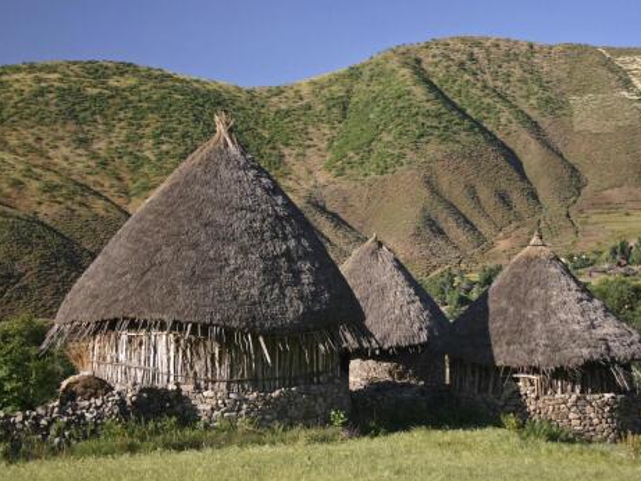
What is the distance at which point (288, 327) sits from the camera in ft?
54.3

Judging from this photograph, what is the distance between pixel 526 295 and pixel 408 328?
3375 mm

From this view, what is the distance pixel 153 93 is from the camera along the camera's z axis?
8036 cm

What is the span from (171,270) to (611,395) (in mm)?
10372

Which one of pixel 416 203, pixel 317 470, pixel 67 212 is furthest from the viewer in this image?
pixel 416 203

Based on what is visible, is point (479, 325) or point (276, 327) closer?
point (276, 327)

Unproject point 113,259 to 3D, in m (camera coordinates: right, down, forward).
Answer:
(-4.37, 0.40, 17.99)

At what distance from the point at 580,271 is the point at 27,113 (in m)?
46.2

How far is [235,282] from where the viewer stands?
16.8 metres

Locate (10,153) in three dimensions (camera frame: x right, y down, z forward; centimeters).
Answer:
(-2270, -637, 6258)

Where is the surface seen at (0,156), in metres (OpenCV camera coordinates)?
(-22.69, -5.98, 60.68)

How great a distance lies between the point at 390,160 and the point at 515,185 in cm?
1234

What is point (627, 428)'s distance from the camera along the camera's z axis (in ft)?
63.7

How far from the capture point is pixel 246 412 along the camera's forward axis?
54.7ft

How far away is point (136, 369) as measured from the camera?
16.9 metres

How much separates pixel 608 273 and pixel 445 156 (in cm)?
2077

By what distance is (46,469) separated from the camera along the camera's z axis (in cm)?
1295

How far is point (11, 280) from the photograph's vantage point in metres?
44.2

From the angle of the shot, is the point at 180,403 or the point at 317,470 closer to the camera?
the point at 317,470

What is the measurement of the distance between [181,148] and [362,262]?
4809cm

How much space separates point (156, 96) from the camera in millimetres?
79603

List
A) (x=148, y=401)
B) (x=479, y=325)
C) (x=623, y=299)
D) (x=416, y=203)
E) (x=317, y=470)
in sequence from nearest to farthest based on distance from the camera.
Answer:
(x=317, y=470), (x=148, y=401), (x=479, y=325), (x=623, y=299), (x=416, y=203)

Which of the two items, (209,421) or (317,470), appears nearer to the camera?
(317,470)
